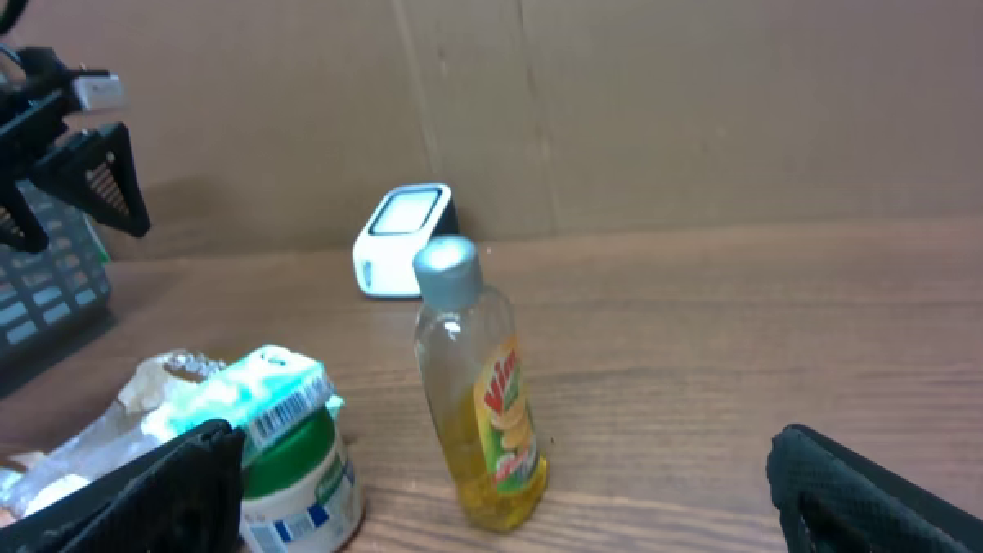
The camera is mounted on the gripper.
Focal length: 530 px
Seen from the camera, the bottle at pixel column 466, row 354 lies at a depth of 25 cm.
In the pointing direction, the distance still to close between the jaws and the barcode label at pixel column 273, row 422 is 13 cm.
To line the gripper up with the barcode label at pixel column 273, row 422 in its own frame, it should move 12 cm to the left and 11 cm down.
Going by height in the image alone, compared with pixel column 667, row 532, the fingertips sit higher.
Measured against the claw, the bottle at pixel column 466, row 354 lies left.
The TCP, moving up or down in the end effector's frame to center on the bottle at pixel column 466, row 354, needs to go 8 cm down.
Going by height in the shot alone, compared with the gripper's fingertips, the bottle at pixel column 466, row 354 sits higher.
